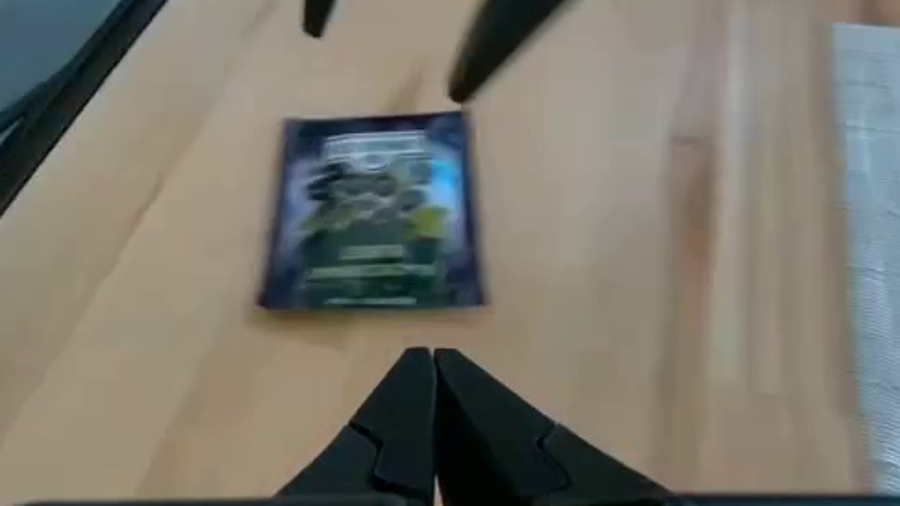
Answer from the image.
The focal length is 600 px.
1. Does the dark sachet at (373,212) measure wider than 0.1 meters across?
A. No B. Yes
A
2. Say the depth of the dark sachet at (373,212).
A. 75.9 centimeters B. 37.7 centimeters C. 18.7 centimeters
C
